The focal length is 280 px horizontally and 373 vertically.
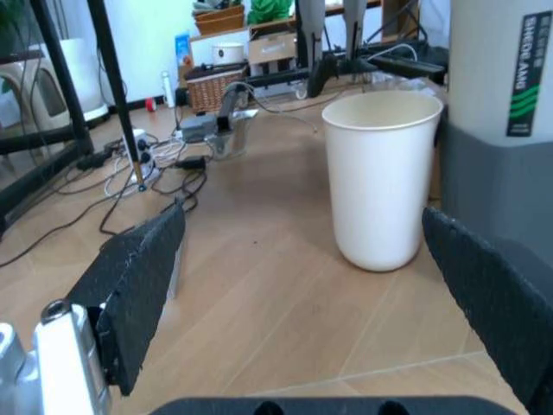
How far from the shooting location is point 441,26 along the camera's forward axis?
1958mm

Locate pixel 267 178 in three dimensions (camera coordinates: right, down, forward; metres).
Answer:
(-0.026, -0.082, 1.046)

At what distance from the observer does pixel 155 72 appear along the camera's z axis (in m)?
2.487

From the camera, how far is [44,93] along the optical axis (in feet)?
5.962

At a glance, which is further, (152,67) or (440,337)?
(152,67)

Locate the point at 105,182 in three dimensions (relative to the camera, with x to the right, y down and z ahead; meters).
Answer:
(-0.765, -0.084, 1.263)

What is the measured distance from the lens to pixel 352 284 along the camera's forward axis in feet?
1.937

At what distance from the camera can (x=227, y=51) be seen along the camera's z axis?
6.339 feet

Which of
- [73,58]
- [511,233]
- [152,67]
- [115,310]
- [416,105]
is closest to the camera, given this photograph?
[115,310]

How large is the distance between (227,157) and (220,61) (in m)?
0.927

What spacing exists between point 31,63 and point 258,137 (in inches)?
61.38

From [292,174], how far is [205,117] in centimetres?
73.7

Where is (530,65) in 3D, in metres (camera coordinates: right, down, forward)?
(0.328, -0.137, 0.358)

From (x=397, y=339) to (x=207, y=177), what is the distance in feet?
2.824

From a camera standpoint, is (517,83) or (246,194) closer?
(517,83)

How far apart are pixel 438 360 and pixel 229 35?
2144 mm

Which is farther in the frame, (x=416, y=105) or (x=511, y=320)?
(x=416, y=105)

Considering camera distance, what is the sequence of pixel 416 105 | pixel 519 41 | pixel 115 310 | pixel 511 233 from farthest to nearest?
pixel 416 105
pixel 511 233
pixel 519 41
pixel 115 310

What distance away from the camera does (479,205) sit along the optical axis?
447 millimetres

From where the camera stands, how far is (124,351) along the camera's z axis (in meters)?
0.077

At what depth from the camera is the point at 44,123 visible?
1.790 metres

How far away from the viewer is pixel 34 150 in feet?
5.680

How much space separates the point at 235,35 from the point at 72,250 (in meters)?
1.699
